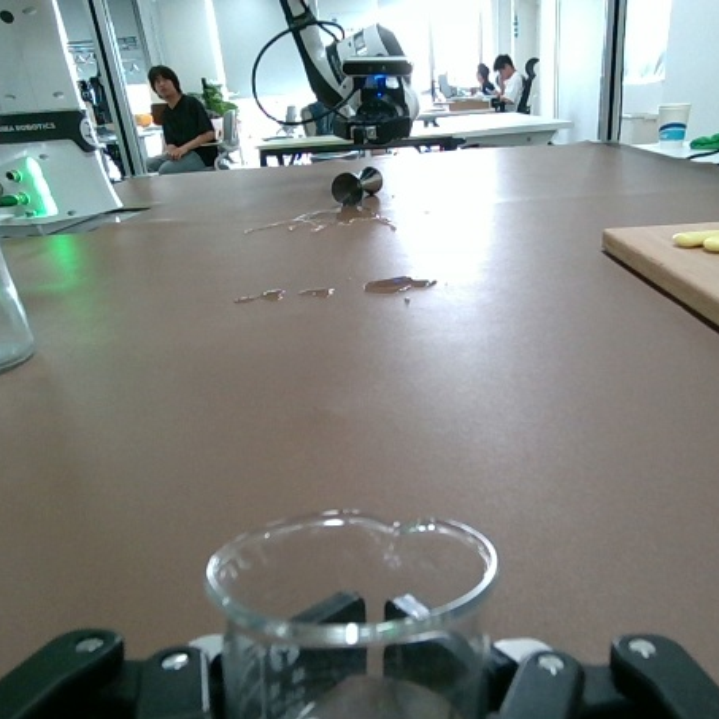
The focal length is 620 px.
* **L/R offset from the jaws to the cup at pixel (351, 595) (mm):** left: 6
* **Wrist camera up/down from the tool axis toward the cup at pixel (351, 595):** up
